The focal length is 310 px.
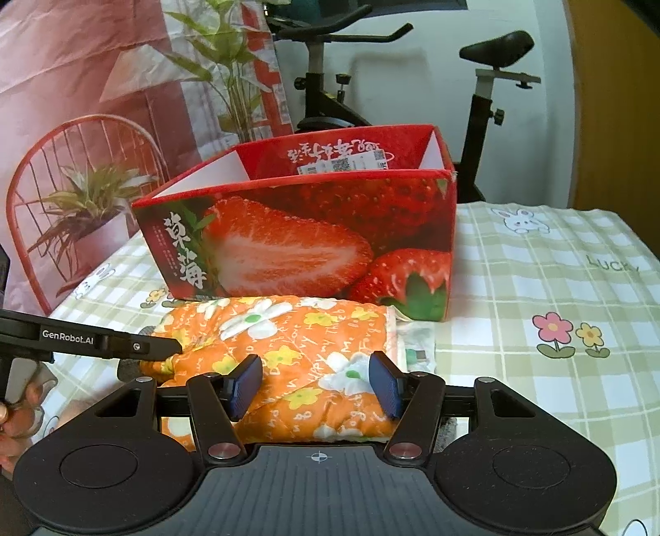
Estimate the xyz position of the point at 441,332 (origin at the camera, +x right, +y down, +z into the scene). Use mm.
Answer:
(102, 36, 236)

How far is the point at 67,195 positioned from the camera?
45.8 cm

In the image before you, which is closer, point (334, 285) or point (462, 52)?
point (334, 285)

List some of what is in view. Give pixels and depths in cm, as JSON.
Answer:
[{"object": "orange floral padded cloth", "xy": [297, 330], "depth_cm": 17.4}, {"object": "printed backdrop", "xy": [83, 123], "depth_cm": 43.6}, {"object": "open-topped red strawberry box", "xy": [309, 230], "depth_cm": 22.9}, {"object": "exercise bike", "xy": [487, 95], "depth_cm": 66.5}]

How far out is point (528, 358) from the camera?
0.627 ft

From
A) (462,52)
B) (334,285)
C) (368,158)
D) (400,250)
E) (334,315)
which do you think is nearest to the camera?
(334,315)

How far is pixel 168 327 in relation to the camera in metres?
0.241

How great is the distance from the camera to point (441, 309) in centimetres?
23.6

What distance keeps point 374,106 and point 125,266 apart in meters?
1.135

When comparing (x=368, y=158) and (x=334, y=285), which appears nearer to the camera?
(x=334, y=285)

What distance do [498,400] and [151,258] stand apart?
20.46 inches

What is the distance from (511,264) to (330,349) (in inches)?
9.72

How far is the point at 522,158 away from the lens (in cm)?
92.1

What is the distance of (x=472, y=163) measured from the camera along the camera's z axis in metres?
0.821

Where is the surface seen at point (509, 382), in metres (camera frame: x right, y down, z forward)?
(0.138, 0.067, 0.181)

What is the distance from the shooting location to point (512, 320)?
0.225 meters

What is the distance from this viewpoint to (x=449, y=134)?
103.4 cm

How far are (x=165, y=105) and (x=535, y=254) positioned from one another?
0.801 m
